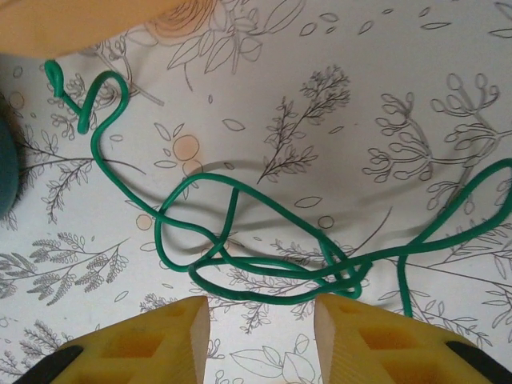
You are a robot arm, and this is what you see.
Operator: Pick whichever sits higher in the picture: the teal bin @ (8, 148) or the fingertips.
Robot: The teal bin @ (8, 148).
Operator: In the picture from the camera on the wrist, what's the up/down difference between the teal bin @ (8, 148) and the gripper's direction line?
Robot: Up: 2.8 centimetres.
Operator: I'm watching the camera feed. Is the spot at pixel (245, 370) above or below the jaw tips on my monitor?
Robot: Below.
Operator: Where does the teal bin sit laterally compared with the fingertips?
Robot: Left: 12.0 centimetres.
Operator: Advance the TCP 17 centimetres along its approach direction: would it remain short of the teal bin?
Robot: No.
